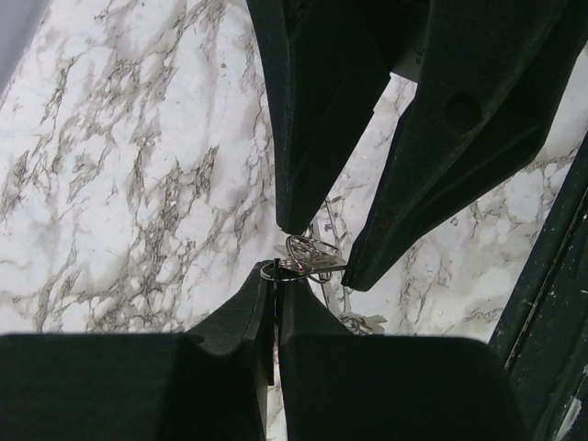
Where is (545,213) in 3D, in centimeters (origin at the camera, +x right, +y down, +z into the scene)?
(26.6, -1.2, 38.2)

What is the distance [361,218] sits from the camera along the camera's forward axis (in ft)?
1.354

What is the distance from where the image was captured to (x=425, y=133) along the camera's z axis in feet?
0.277

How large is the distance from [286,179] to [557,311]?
38.6cm

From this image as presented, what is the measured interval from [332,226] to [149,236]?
230 mm

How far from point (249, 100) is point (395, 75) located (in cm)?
17.7

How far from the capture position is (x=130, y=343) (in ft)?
0.109

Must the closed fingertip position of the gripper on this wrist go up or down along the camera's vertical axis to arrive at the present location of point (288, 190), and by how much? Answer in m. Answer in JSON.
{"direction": "up", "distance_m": 0.031}

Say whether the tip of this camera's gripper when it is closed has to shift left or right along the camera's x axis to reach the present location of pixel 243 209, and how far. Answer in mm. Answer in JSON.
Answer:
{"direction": "left", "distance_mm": 59}

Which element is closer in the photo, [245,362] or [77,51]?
[245,362]

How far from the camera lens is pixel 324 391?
30 mm

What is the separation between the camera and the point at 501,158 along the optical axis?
0.117 meters

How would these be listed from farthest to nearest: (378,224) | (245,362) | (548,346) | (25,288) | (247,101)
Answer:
(25,288) > (247,101) > (548,346) > (378,224) > (245,362)

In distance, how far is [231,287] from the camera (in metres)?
0.431

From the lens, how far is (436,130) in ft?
0.269

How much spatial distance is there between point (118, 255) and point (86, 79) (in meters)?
0.247

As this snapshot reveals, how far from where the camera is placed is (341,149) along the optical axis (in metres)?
0.141

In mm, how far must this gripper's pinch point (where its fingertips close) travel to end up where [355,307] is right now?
278

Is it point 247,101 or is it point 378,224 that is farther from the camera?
point 247,101

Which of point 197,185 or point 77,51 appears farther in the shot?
point 77,51

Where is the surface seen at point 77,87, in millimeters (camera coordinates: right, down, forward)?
(-300, -188, 487)

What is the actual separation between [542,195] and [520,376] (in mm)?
194

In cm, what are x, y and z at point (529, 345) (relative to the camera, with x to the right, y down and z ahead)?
(24.6, 12.8, 37.7)

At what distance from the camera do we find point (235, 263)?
0.433 m

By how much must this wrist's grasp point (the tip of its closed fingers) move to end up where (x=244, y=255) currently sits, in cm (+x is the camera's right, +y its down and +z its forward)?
(-5.6, 1.8, 28.2)

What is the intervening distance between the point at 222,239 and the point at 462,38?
0.395 metres

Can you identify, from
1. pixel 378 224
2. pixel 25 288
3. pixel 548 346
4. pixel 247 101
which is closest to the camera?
pixel 378 224
